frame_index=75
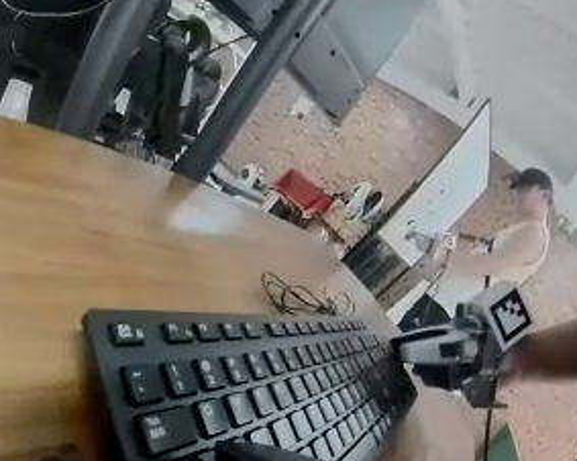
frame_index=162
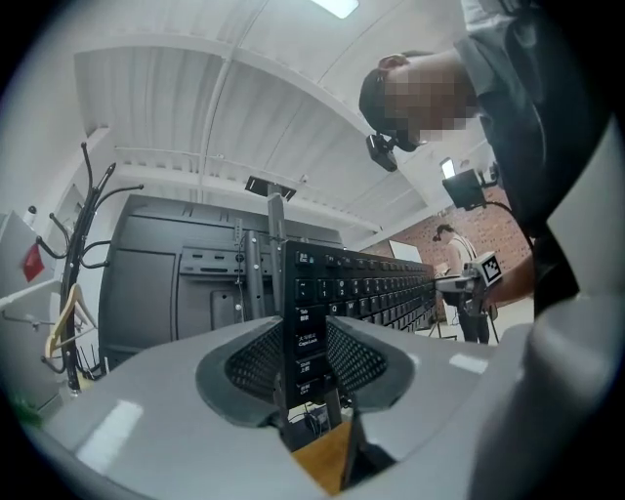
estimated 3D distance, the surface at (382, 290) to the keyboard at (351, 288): 4 centimeters
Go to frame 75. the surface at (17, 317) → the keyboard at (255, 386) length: 13 centimeters
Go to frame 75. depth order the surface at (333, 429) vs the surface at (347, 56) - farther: the surface at (347, 56)
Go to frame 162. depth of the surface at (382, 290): 14 centimeters
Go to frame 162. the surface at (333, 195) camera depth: 259 centimeters
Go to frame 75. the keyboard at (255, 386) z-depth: 14 centimeters
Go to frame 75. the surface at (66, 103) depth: 29 centimeters
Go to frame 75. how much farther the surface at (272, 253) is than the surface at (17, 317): 35 centimeters
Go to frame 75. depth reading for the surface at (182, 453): 9 centimeters
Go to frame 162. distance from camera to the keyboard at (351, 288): 12 centimeters
